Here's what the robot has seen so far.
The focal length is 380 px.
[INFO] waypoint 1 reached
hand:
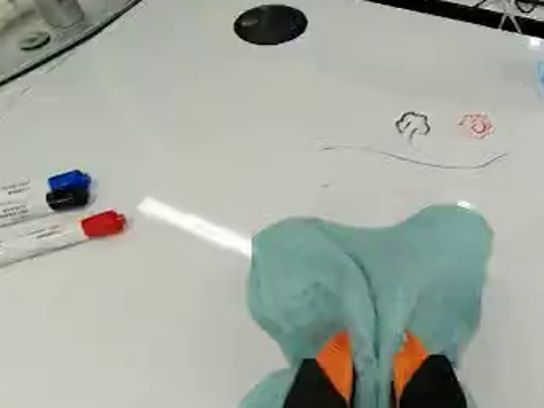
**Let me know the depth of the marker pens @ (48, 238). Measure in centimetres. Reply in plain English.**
The image puts the marker pens @ (48, 238) at a depth of 35.4 cm.

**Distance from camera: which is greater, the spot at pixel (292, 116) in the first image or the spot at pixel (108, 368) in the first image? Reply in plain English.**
Of the spot at pixel (292, 116) in the first image and the spot at pixel (108, 368) in the first image, the one farther from the camera is the spot at pixel (292, 116) in the first image.

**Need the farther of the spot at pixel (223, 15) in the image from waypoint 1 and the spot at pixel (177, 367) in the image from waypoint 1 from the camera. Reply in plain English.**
For the spot at pixel (223, 15) in the image from waypoint 1 versus the spot at pixel (177, 367) in the image from waypoint 1, the deeper object is the spot at pixel (223, 15) in the image from waypoint 1.

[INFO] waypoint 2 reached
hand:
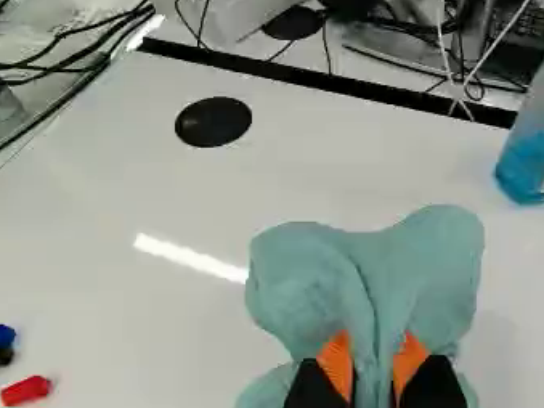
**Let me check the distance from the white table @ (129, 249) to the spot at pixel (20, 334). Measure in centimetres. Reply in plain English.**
A string stretched from the white table @ (129, 249) to the spot at pixel (20, 334) would measure 11.1 cm.

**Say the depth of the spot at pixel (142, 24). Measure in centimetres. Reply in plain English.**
The depth of the spot at pixel (142, 24) is 76.9 cm.

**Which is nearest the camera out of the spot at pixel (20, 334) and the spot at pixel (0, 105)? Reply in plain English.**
Comparing the spot at pixel (20, 334) and the spot at pixel (0, 105), the smaller distance from the camera belongs to the spot at pixel (20, 334).

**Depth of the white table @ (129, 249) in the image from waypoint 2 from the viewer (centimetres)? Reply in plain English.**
The z-distance from the camera to the white table @ (129, 249) in the image from waypoint 2 is 41.0 cm.

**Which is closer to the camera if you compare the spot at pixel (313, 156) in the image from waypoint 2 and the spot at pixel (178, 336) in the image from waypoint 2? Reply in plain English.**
In the depth comparison of the spot at pixel (313, 156) in the image from waypoint 2 and the spot at pixel (178, 336) in the image from waypoint 2, the closer one is the spot at pixel (178, 336) in the image from waypoint 2.

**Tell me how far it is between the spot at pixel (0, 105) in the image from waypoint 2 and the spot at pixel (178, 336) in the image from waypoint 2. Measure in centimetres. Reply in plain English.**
Going straight from the spot at pixel (0, 105) in the image from waypoint 2 to the spot at pixel (178, 336) in the image from waypoint 2 covers 47.8 cm.

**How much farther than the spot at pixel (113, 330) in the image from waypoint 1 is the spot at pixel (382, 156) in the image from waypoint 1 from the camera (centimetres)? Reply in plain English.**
The range offset of the spot at pixel (382, 156) in the image from waypoint 1 beyond the spot at pixel (113, 330) in the image from waypoint 1 is 6.4 cm.

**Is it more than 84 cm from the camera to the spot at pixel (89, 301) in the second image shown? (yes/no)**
No.

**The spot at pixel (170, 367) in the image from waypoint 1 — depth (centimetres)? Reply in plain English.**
The spot at pixel (170, 367) in the image from waypoint 1 sits 27.4 cm from the camera.

